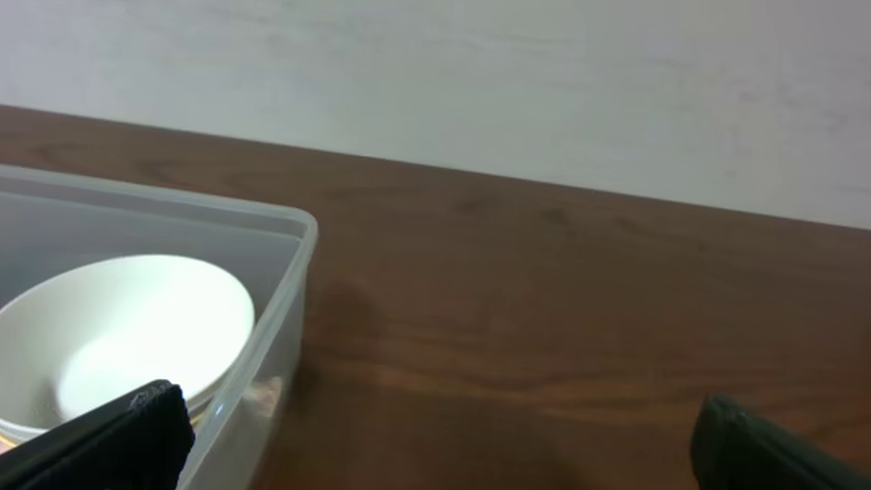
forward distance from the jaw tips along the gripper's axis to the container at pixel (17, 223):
21 cm
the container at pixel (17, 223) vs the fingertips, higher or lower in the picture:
higher
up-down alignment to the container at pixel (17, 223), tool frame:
5 cm down
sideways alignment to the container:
25 cm left
